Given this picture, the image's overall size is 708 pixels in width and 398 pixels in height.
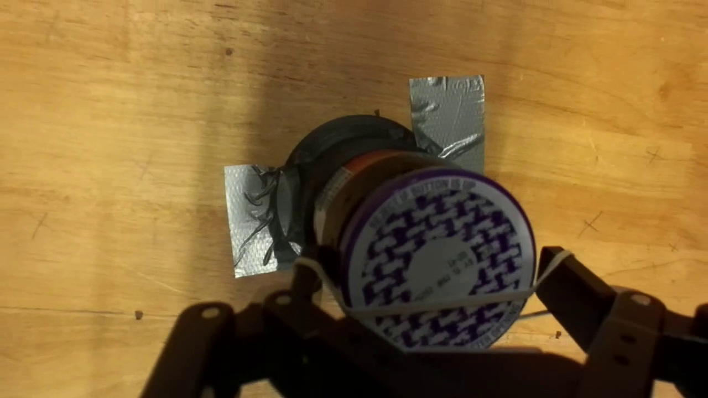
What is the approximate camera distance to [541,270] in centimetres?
15.9

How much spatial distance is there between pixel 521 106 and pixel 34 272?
314mm

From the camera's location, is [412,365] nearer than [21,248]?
Yes

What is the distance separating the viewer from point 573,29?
0.25m

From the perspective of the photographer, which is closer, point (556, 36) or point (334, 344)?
point (334, 344)

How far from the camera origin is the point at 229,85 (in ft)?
0.76

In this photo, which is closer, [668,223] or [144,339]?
[144,339]

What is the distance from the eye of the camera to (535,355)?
0.10 m

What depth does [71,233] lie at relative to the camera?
23.8cm

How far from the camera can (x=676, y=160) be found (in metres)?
0.28

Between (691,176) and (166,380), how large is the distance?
0.35m

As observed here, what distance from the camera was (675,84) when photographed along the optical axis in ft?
0.89

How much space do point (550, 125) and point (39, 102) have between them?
302mm

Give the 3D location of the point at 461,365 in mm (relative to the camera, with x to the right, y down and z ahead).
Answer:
(24, 37, 91)

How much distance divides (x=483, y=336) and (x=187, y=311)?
0.10 m

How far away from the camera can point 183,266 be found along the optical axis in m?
0.25

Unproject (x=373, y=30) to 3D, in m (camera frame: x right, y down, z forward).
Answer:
(0.010, -0.099, 0.236)

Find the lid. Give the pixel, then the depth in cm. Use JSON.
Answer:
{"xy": [440, 245], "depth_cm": 14.0}
